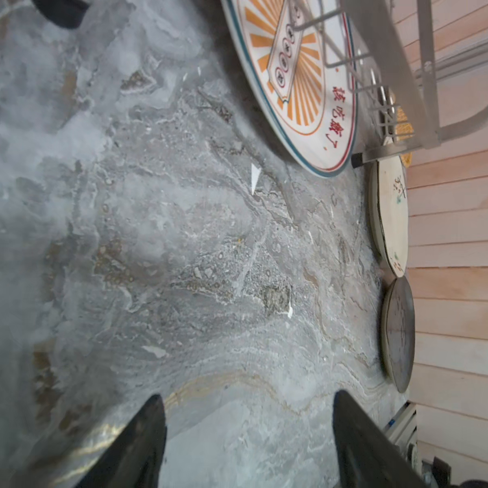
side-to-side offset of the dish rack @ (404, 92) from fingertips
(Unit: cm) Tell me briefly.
9.2 centimeters to the right, more or less.
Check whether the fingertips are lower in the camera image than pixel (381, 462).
No.
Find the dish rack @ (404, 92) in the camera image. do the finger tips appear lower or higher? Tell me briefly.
In the camera image, the finger tips appear lower than the dish rack @ (404, 92).
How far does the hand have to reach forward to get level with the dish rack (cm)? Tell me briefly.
That'd be 11.7 centimeters.
